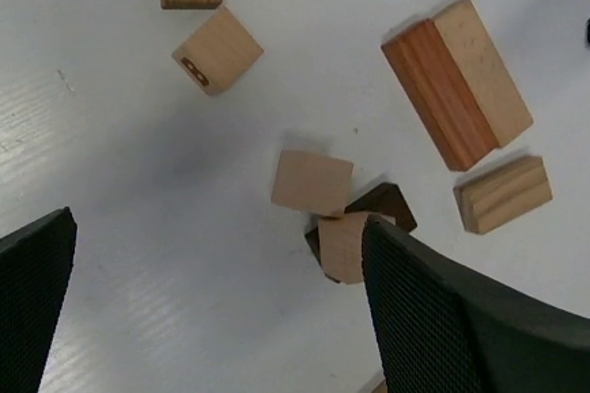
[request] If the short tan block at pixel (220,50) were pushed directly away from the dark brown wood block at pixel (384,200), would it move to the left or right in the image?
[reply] Left
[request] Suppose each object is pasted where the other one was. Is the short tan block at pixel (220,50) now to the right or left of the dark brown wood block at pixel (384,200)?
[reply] Right
